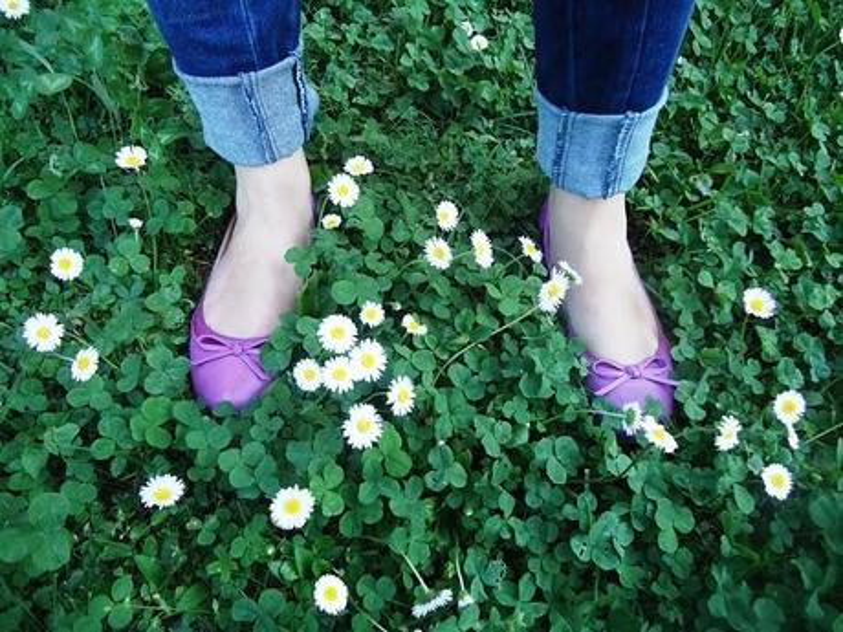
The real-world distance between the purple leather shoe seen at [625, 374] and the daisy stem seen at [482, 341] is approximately 14 cm.
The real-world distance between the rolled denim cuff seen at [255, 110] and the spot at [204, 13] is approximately 11 cm.
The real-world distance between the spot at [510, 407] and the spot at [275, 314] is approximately 24 cm.
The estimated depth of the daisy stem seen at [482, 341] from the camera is 135 cm.
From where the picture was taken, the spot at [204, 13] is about 116 cm away.
